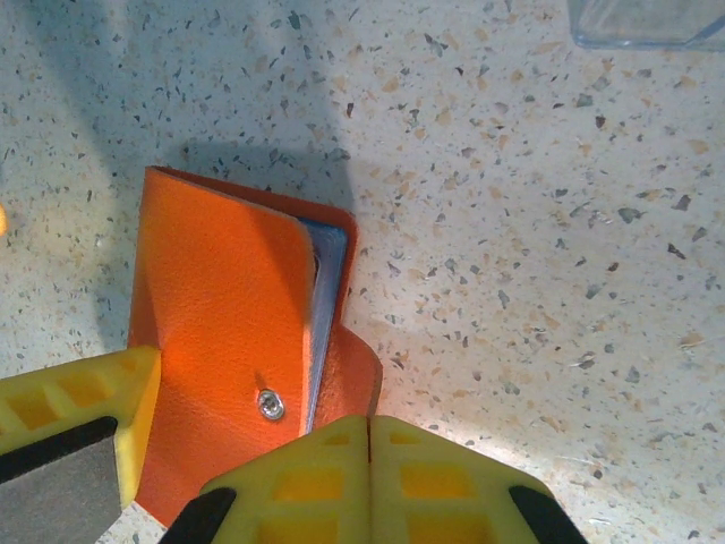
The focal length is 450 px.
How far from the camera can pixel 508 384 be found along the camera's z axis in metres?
0.110

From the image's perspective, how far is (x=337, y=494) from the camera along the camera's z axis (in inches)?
2.82

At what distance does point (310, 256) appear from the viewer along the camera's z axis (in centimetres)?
10.5

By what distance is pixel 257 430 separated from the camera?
0.390 ft

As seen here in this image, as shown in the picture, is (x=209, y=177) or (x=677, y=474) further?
(x=209, y=177)

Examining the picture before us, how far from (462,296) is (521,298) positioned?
1.4 cm

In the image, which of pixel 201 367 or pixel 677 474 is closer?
pixel 677 474

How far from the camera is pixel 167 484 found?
0.137m

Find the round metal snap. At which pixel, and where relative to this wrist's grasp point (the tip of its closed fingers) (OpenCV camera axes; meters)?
[270,402], offset (-0.026, -0.002, 0.023)

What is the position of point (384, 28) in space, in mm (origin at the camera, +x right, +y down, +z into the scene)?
(5, -62, 111)

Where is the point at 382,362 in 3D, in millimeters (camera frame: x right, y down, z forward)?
(5, 24, 122)

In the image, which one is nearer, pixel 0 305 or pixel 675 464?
pixel 675 464

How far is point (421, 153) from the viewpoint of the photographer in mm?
111

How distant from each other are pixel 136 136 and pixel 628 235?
0.147 meters

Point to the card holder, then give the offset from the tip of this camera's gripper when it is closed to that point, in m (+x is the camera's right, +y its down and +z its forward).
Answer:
(215,295), offset (-0.041, -0.030, 0.026)

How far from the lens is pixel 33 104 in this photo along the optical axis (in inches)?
6.41

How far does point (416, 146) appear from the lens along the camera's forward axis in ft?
0.365

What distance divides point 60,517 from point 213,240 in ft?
0.228

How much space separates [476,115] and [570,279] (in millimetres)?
44
